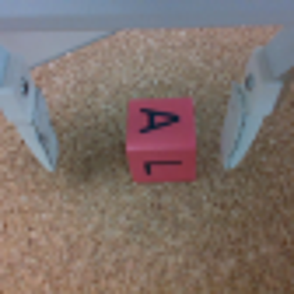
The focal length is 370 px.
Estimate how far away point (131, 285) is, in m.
0.18
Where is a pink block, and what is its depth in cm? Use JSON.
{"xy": [152, 141], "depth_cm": 18.3}
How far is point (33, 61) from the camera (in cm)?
28.2
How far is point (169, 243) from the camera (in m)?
0.19
